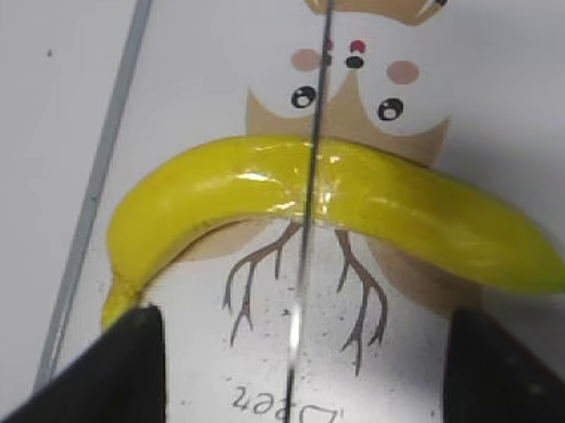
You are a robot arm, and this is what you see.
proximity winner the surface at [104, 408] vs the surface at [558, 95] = the surface at [104, 408]
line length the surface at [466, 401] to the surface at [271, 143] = 18.3 centimeters
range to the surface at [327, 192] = 27.4 centimeters
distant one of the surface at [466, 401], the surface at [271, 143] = the surface at [271, 143]
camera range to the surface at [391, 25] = 31.0 centimeters
